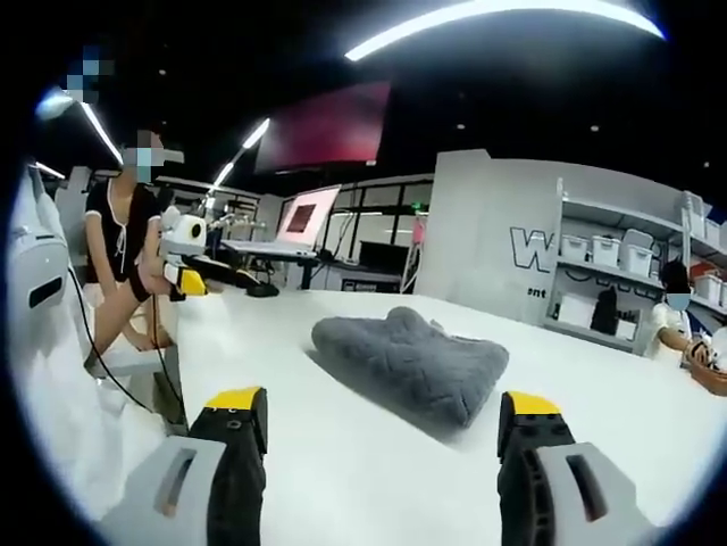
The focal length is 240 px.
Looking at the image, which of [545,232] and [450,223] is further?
[450,223]

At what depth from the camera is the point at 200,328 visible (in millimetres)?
299

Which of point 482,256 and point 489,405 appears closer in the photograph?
point 489,405

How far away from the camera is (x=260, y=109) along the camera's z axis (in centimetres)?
231.1

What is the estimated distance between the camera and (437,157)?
2955 mm

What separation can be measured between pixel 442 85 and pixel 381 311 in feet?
7.662

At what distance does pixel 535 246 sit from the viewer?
2.351 m

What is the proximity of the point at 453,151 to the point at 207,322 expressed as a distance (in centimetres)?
337.7

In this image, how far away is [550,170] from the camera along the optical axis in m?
2.125

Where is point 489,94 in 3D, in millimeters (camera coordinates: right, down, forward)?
(1098, -1858, 1612)

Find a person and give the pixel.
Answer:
(125, 263)

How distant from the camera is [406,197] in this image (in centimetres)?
414.8

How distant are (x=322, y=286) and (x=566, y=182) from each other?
3.148 metres

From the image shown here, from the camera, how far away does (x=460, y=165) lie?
2754 millimetres

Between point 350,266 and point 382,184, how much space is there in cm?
251.8

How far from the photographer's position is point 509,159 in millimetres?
2474

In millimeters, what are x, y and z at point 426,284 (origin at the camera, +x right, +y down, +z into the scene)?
(622, 4, 2974)

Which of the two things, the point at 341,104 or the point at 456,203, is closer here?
the point at 341,104
